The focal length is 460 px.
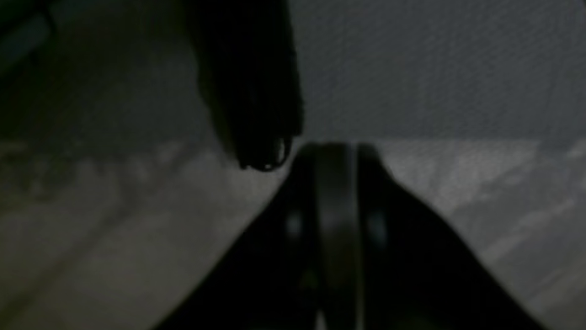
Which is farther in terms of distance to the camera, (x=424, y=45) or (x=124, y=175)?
(x=124, y=175)

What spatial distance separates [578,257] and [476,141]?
380 millimetres

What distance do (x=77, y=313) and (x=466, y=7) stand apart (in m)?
0.962

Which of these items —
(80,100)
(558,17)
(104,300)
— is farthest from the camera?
(104,300)

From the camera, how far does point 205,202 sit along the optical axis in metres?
0.841

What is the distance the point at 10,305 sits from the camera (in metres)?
1.021

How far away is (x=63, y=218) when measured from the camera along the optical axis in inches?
34.61

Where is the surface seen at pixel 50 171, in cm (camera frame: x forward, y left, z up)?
(82.4, 39.6, -1.4)

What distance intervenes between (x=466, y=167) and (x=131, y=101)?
0.538 m

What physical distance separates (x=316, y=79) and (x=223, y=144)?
192 mm

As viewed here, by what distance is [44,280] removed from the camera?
0.973 meters

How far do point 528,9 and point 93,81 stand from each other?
62.0 cm

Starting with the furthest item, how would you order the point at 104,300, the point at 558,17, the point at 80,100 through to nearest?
the point at 104,300
the point at 80,100
the point at 558,17

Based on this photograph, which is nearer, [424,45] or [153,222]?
[424,45]

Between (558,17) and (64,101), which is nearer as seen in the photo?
(558,17)

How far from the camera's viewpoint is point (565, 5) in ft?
1.967

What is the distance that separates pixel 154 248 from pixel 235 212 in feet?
0.612

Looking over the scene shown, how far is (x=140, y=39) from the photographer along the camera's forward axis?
0.685 metres

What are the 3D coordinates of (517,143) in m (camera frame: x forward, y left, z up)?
(0.719, -0.366, 0.036)

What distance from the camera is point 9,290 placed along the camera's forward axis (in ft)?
3.262

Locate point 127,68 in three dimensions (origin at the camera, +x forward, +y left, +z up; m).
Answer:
(0.712, 0.231, 0.134)

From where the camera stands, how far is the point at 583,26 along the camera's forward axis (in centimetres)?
61.1

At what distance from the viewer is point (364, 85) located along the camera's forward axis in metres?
0.683
